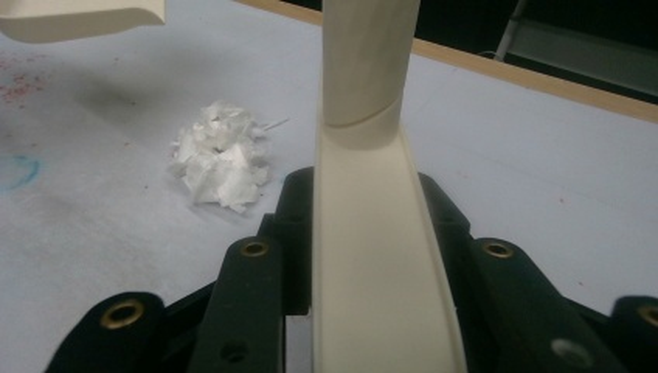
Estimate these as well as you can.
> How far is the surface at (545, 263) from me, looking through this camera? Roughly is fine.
21 cm.
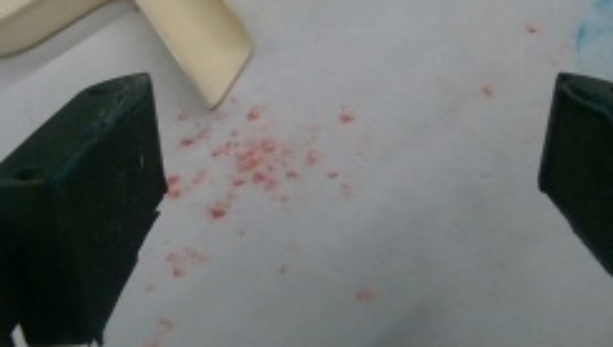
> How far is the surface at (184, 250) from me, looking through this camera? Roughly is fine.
17 cm.
